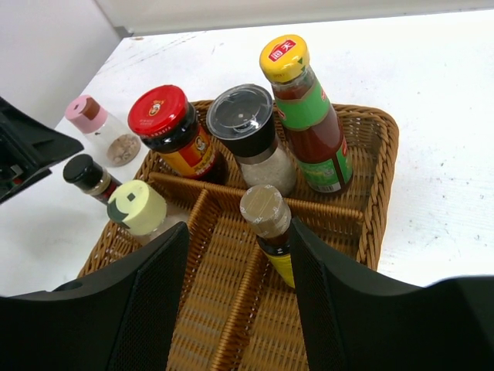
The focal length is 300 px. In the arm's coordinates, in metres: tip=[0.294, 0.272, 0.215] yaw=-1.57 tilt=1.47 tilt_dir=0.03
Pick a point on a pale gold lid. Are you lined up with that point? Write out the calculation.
Pale gold lid: at (265, 210)
Where the gripper would land if it went straight down: (306, 311)
Gap right in the image ≈ 0.005 m (measured parallel to the ground, though from here the point appears left of the landing spot)
Gap up in the image ≈ 0.027 m
Image right, in the arm's axes = (cos(yaw), sin(yaw)) = (cos(-1.57), sin(-1.57)) = (0.001, -1.000)
Image up, in the arm's axes = (-sin(yaw), cos(yaw)) = (1.000, 0.001)
Move = gap right × image right + gap up × image up = 0.005 × (0.001, -1.000) + 0.027 × (1.000, 0.001) = (0.027, -0.005) m
Goal = tip + move = (0.294, 0.272) + (0.027, -0.005) = (0.321, 0.267) m
Length of the move = √(0.027² + (-0.005)²) = 0.027 m
Lined up (within 0.02 m)? 0.027 ≥ 0.02, so no
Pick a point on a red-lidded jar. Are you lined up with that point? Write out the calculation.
Red-lidded jar: at (162, 116)
Where the gripper would land if it went straight down: (306, 311)
Gap right in the image ≈ -0.097 m
Gap up in the image ≈ 0.158 m
Image right, in the arm's axes = (cos(yaw), sin(yaw)) = (cos(-1.57), sin(-1.57)) = (0.001, -1.000)
Image up, in the arm's axes = (-sin(yaw), cos(yaw)) = (1.000, 0.001)
Move = gap right × image right + gap up × image up = -0.097 × (0.001, -1.000) + 0.158 × (1.000, 0.001) = (0.158, 0.097) m
Goal = tip + move = (0.294, 0.272) + (0.158, 0.097) = (0.452, 0.369) m
Length of the move = √(0.158² + 0.097²) = 0.185 m
Lined up (within 0.02 m)? 0.185 ≥ 0.02, so no
